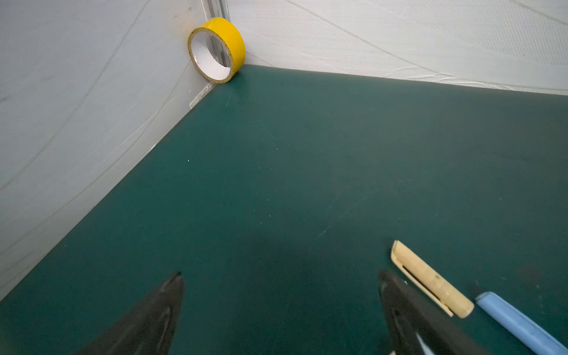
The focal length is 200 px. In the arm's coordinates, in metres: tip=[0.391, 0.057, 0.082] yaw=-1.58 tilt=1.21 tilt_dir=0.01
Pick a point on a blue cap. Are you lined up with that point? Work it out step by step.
Blue cap: at (516, 323)
Spot straight below the gripper: (284, 315)
Gap right in the picture ≈ 0.153 m
Gap up in the picture ≈ -0.009 m
Picture right, in the arm's axes = (cos(yaw), sin(yaw)) = (cos(-1.58), sin(-1.58)) = (-0.009, -1.000)
Picture up, in the arm's axes = (-sin(yaw), cos(yaw)) = (1.000, -0.009)
Move = gap right × picture right + gap up × picture up = 0.153 × (-0.009, -1.000) + (-0.009) × (1.000, -0.009) = (-0.010, -0.153) m
New position = tip + move = (0.391, 0.057) + (-0.010, -0.153) = (0.381, -0.096) m
Distance to move = √((-0.010)² + (-0.153)²) = 0.153 m
Lined up (within 0.02 m)? 0.153 ≥ 0.02, so no
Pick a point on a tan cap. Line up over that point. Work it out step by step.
Tan cap: at (430, 279)
Spot straight below the gripper: (284, 315)
Gap right in the picture ≈ 0.111 m
Gap up in the picture ≈ 0.018 m
Picture right, in the arm's axes = (cos(yaw), sin(yaw)) = (cos(-1.58), sin(-1.58)) = (-0.009, -1.000)
Picture up, in the arm's axes = (-sin(yaw), cos(yaw)) = (1.000, -0.009)
Move = gap right × picture right + gap up × picture up = 0.111 × (-0.009, -1.000) + 0.018 × (1.000, -0.009) = (0.017, -0.111) m
New position = tip + move = (0.391, 0.057) + (0.017, -0.111) = (0.408, -0.054) m
Distance to move = √(0.017² + (-0.111)²) = 0.112 m
Lined up before the move (within 0.02 m)? 0.112 ≥ 0.02, so no
